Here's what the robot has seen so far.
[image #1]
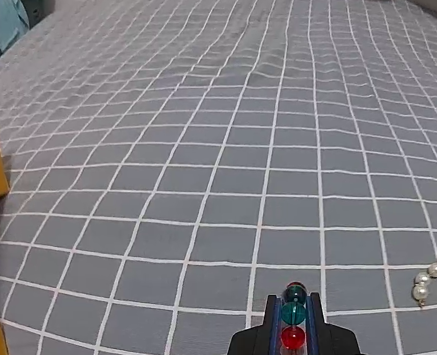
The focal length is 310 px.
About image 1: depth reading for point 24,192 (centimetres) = 31.1
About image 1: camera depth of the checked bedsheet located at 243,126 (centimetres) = 35.9
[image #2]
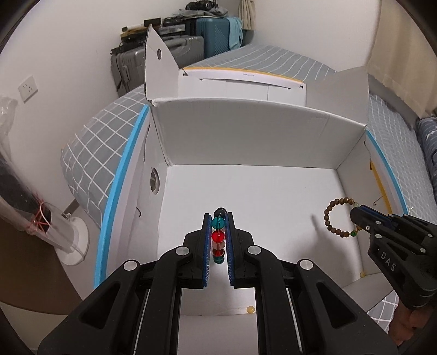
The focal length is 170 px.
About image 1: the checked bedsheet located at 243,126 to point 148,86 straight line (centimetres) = 19.7
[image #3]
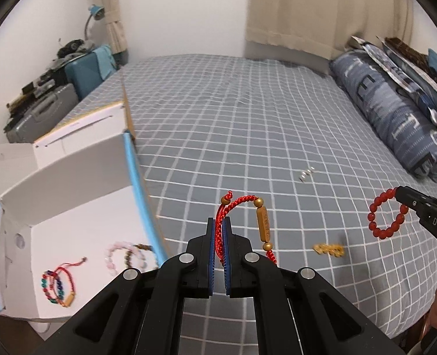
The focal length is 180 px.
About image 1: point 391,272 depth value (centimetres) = 19.8
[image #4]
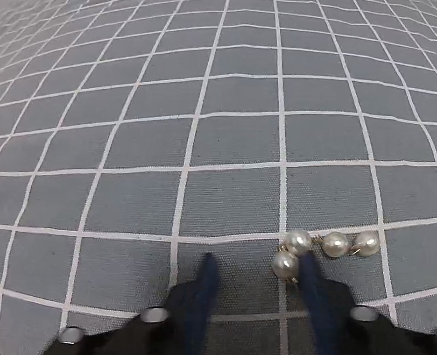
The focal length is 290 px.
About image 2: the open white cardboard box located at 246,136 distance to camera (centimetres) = 22.3
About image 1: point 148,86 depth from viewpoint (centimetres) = 47.0
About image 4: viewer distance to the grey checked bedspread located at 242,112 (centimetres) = 16.7
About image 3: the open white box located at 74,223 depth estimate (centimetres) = 25.6
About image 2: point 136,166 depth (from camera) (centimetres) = 14.4
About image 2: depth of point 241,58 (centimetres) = 71.9
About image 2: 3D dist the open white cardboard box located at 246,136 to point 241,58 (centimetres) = 77.2
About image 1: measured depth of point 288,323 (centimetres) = 10.4
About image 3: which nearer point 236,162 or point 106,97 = point 236,162
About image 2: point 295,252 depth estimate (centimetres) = 19.8
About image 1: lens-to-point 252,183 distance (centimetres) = 28.5
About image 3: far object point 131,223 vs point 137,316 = point 131,223
